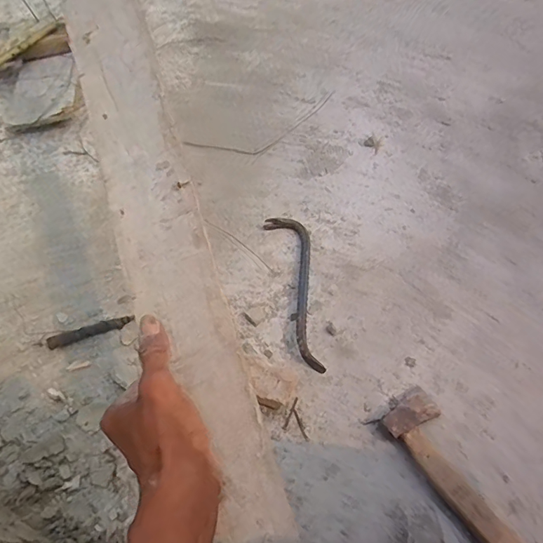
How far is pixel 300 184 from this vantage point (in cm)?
89.4

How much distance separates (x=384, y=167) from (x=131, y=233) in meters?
0.648

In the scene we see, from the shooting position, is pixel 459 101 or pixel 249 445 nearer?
pixel 249 445

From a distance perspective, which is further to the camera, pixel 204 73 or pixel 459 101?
pixel 204 73

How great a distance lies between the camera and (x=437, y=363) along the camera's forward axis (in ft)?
2.160

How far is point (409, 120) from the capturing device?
3.265 feet

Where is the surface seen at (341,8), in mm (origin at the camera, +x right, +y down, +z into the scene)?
(211, -782, 1323)

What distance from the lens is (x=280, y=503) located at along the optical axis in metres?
0.333

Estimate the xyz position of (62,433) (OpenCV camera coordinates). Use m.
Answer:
(-0.292, 0.229, 0.630)

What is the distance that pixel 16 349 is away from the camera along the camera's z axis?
711 mm

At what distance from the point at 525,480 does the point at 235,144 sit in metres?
0.811

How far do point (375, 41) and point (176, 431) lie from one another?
1.226m

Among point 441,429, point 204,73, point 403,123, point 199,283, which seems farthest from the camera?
point 204,73

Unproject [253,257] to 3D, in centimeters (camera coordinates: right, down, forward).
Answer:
(-3.0, -2.5, 78.7)

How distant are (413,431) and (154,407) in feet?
1.348

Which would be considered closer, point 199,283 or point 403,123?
point 199,283

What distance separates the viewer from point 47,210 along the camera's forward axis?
892 millimetres

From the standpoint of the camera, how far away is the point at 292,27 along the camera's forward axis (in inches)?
50.46

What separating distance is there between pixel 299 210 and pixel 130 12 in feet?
1.472

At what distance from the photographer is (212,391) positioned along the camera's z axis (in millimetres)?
361

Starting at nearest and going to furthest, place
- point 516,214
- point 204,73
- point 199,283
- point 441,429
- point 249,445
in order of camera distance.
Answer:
point 249,445 < point 199,283 < point 441,429 < point 516,214 < point 204,73

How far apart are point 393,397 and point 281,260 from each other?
0.305 metres

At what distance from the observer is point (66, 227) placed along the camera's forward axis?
2.829ft
